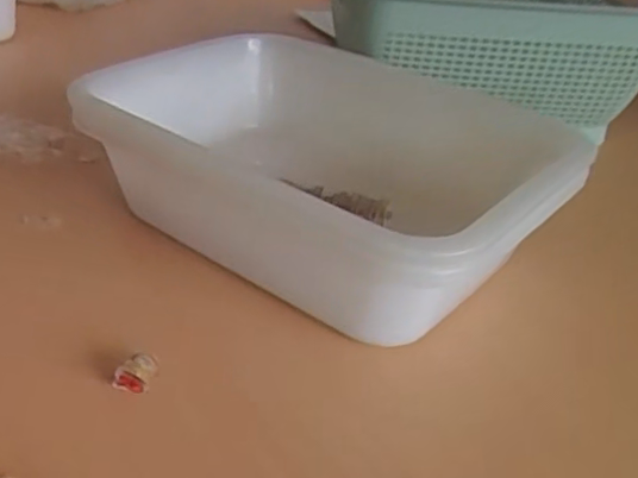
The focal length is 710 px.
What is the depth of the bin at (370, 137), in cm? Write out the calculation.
Edges: (72, 87), (514, 253)
True size ≈ 26.4 cm
Size in pixels = √((514 − 72)² + (253 − 87)²) = 472 px
Depth = focal length × true size / size in pixels = 710 × 26.4 / 472 = 39.7 cm
